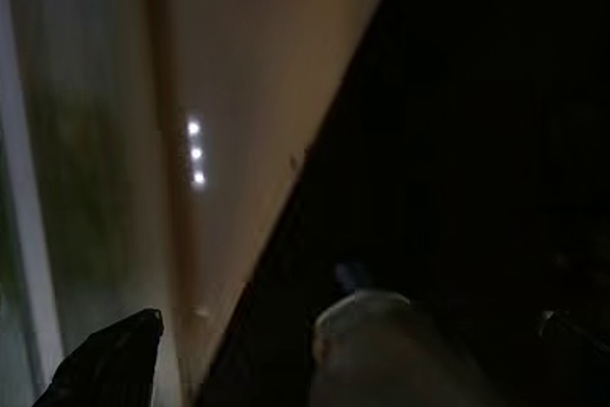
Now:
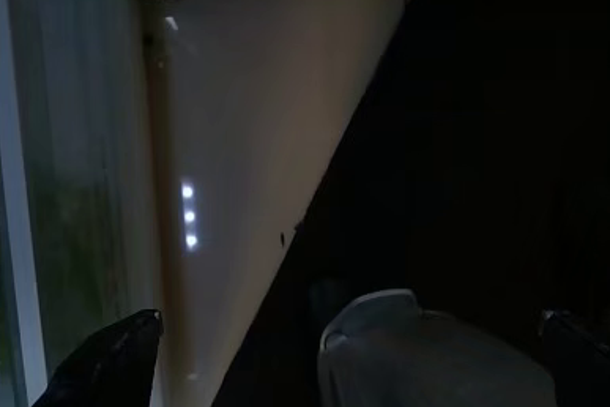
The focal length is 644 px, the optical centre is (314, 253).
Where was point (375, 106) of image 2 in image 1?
[388, 20]
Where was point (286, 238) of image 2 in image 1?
[296, 161]
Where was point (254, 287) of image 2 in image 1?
[264, 213]
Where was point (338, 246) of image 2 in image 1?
[350, 170]
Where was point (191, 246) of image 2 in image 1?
[199, 172]
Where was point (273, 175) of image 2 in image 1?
[282, 96]
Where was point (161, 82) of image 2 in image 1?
out of view
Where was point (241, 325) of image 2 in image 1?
[253, 252]
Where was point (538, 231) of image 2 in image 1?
[558, 150]
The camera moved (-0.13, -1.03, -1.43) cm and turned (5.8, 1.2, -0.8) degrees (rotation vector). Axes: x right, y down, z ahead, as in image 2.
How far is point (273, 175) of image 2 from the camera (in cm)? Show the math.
In image 1: (282, 96)
Lens distortion: small
Corrected for the turn = (282, 96) rotated by (-5.8, -1.2, 0.8) degrees = (271, 163)
Shift in y = 163 - 175 = -12 px
Pixels from centre = 163 - 253 = -90 px
Depth = (focal length · move down - pixels from centre · move ahead) / shift = (644 · (-1.03) - (-90) · (-1.43)) / (-12) = (-663.32 - 128.7) / (-12) = -792.02 / (-12) = 66.0 cm
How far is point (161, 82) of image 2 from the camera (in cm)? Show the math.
In image 1: out of view, so can't triangulate
Estimated depth ≈ 65.5 cm
